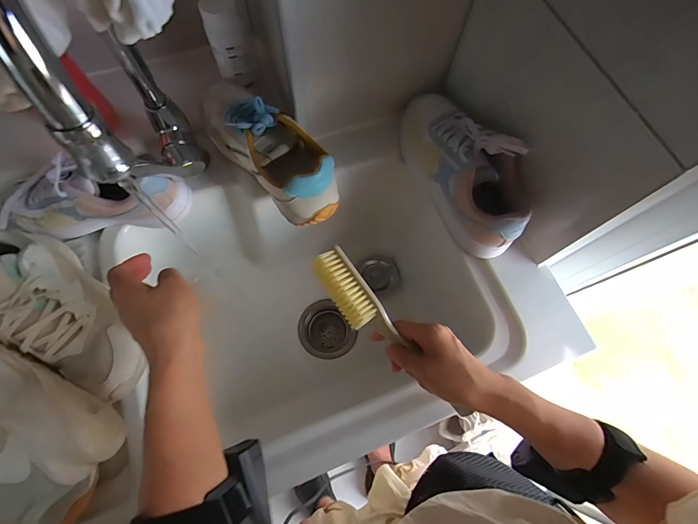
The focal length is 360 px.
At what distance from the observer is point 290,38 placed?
0.37 metres

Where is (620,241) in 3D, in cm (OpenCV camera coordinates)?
(43.1, -3.2, 57.3)

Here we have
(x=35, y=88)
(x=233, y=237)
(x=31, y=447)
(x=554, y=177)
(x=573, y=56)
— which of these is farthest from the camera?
(x=233, y=237)

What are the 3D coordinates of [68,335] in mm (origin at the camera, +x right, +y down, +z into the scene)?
(-299, 78, 384)

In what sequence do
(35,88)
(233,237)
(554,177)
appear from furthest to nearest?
1. (233,237)
2. (554,177)
3. (35,88)

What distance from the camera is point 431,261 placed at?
0.64 meters

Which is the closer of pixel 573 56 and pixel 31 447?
pixel 31 447

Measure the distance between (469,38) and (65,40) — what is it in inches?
16.41

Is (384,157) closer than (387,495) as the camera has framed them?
No

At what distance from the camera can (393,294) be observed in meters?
0.71

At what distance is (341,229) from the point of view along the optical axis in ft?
2.39

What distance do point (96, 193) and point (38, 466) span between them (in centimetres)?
28.7

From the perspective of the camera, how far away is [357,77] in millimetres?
541

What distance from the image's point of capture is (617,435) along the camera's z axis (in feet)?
1.04

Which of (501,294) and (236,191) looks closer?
(501,294)

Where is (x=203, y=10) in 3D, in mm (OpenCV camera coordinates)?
(-177, -305, 439)

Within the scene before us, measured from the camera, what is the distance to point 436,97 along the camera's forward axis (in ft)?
1.66

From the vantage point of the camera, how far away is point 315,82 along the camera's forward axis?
0.55 meters

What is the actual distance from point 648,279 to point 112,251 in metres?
1.07

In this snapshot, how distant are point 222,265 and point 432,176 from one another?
0.38 meters

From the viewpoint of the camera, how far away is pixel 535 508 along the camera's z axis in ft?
0.97

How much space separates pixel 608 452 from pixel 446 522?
0.15 m

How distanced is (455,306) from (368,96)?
34.5 cm
